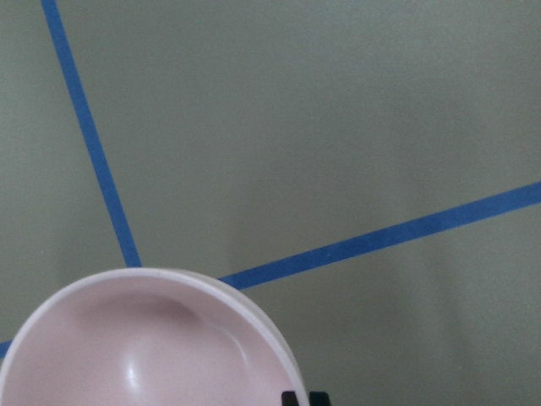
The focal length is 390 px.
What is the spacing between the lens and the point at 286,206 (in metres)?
0.226

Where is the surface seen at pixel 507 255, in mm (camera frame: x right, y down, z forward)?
(126, 28, 207)

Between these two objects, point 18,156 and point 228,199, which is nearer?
point 228,199

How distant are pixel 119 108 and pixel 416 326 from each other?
0.219 metres

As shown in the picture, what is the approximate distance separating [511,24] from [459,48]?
0.028 m

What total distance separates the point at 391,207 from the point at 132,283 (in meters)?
0.138

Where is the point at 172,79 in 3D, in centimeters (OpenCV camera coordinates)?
(-5.9, -7.4, 23.6)

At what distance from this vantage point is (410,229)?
212 mm

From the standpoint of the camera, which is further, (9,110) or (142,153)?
(9,110)

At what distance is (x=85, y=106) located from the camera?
0.250 metres

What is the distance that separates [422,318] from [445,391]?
0.142 feet

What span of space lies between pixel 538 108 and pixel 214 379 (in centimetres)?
21.6

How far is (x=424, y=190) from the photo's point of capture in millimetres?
210

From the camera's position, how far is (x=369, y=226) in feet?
0.708

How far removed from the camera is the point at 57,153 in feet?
0.844

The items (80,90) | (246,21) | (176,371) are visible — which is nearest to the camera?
(176,371)

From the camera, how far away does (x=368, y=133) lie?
0.213 m

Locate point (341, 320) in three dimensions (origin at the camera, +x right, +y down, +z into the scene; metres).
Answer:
(0.040, 0.068, 0.223)

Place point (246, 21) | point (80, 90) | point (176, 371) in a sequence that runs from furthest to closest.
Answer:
point (80, 90)
point (246, 21)
point (176, 371)

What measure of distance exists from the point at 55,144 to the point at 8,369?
0.146 metres

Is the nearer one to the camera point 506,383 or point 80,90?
point 506,383

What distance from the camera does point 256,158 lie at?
22.8 centimetres

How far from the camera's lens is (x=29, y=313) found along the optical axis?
27.0 cm
